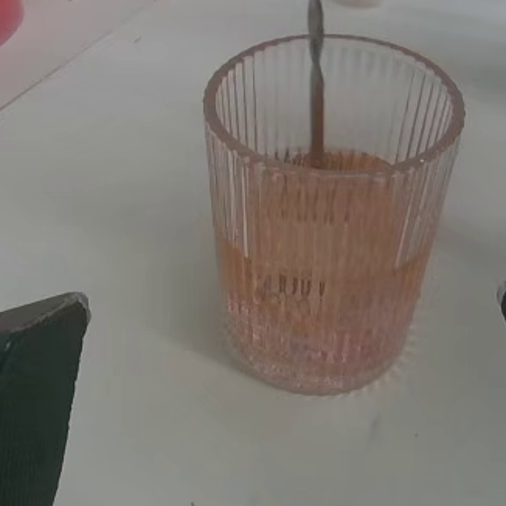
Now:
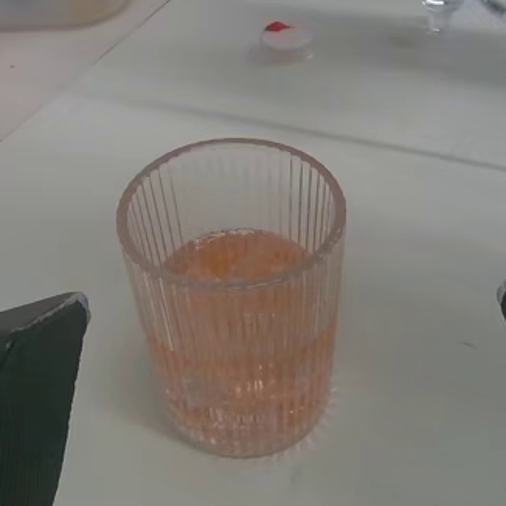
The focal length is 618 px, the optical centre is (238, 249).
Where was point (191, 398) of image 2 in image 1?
[259, 320]
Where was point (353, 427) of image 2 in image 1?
[431, 372]
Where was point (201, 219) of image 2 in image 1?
[281, 126]
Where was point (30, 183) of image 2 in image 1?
[85, 111]
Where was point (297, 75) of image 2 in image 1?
[370, 19]
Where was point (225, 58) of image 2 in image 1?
[293, 0]
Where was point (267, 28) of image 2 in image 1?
out of view
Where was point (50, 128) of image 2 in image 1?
[107, 59]
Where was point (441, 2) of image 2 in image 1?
out of view
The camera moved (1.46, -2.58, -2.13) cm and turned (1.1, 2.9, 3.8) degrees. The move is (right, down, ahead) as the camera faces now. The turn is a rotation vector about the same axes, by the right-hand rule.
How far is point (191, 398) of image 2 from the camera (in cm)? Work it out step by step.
In image 1: (259, 320)
Lens distortion: small
Without the rotation = (259, 320) rotated by (-1.1, -2.9, -3.8) degrees = (233, 331)
Shift in y = 331 - 398 = -67 px
Pixels from centre = 331 - 249 = 82 px
Depth = (focal length * move down - pixels from centre * move ahead) / shift = (618 * (-2.58) - 82 * (-2.13)) / (-67) = (-1594.44 - (-174.66)) / (-67) = -1419.78 / (-67) = 21.2 cm
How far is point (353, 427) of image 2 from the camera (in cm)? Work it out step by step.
In image 1: (431, 372)
Lens distortion: small
Without the rotation = (431, 372) rotated by (-1.1, -2.9, -3.8) degrees = (406, 371)
Shift in y = 371 - 427 = -56 px
Pixels from centre = 371 - 249 = 122 px
Depth = (focal length * move down - pixels from centre * move ahead) / shift = (618 * (-2.58) - 122 * (-2.13)) / (-56) = (-1594.44 - (-259.86)) / (-56) = -1334.58 / (-56) = 23.8 cm
